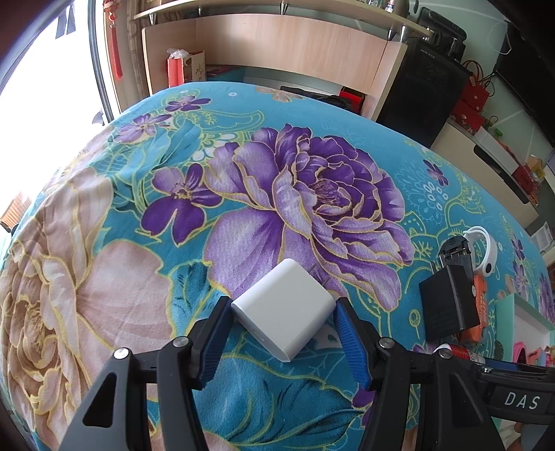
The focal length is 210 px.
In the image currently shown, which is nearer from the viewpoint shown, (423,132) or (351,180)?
(351,180)

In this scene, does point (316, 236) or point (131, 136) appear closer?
point (316, 236)

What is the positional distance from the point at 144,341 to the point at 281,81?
1645 mm

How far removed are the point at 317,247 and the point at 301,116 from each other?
0.196 metres

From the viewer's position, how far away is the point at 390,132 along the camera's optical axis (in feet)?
0.857

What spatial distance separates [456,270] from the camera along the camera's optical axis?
0.392 ft

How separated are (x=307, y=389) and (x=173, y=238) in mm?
131

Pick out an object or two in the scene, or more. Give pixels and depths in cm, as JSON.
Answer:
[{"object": "white charger cube", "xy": [283, 308], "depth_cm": 10.2}, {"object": "floral bedspread", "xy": [242, 173], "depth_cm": 17.5}]

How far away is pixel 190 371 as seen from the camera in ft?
0.210

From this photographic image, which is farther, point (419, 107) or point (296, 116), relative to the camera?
point (419, 107)

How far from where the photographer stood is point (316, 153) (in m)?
0.206

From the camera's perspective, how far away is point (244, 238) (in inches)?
5.72

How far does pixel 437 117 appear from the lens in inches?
29.64

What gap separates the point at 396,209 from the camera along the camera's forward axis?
184 mm

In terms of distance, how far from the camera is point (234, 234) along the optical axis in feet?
0.478

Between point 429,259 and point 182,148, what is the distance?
0.261 meters

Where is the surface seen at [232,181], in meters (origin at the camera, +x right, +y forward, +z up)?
(-0.041, 0.169, 0.053)

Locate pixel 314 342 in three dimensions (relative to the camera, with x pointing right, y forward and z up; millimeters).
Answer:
(19, 117, -59)
